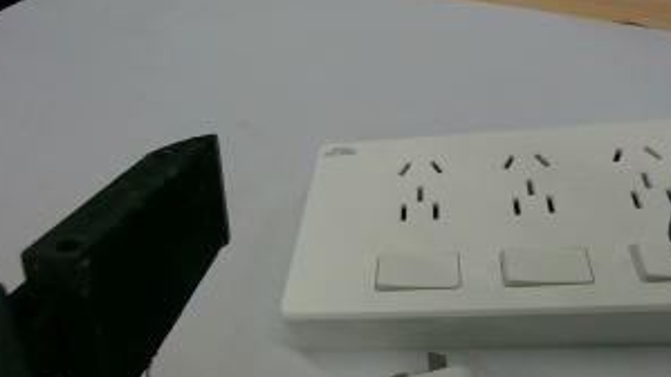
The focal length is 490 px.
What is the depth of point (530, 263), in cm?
16.6
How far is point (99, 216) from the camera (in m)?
0.066
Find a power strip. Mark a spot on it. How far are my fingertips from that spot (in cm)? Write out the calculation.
Where the fingertips would meet: pixel (444, 147), depth ~ 11.2 cm
Power strip: pixel (483, 241), depth ~ 17.7 cm
Ahead = object depth - fingertip depth = 17.7 - 11.2 = 6.5 cm
Right of the fingertips ~ 2.0 cm
Down from the fingertips ~ 3.8 cm
Total distance = sqrt(ahead**2 + right**2 + down**2) = sqrt(6.5**2 + 2.0**2 + 3.8**2) = 7.8 cm
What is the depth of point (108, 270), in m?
0.062
